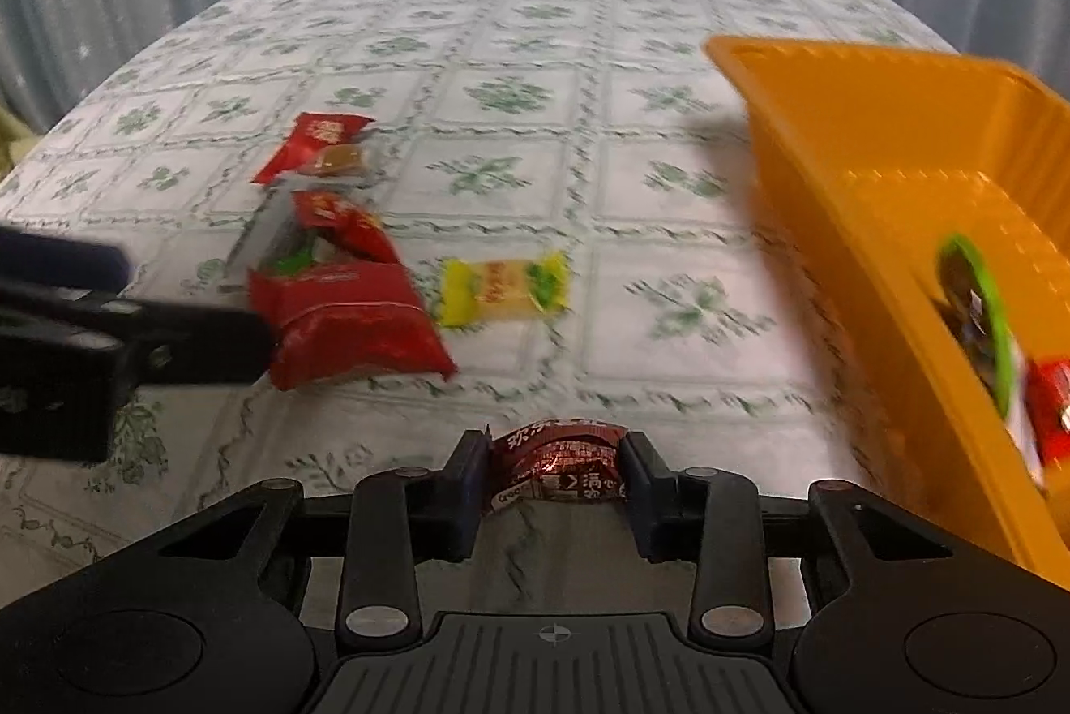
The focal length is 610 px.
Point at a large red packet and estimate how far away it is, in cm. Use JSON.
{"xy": [353, 324], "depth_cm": 18.0}
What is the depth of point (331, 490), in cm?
16.8
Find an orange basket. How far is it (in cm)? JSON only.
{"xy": [840, 53], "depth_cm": 25.7}
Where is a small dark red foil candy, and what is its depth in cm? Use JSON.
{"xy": [556, 458], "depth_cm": 13.2}
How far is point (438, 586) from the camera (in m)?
0.147
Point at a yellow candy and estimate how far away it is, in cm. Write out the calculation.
Position in the image: (503, 288)
Opposite edges: (438, 295), (569, 286)
Span in the image = sqrt((569 - 438)**2 + (295 - 286)**2) = 131 px
Real span ~ 4.8 cm
Distance from the camera = focal length * real span / span in the image = 610 * 4.8 / 131 = 22.4 cm
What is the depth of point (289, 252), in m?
0.217
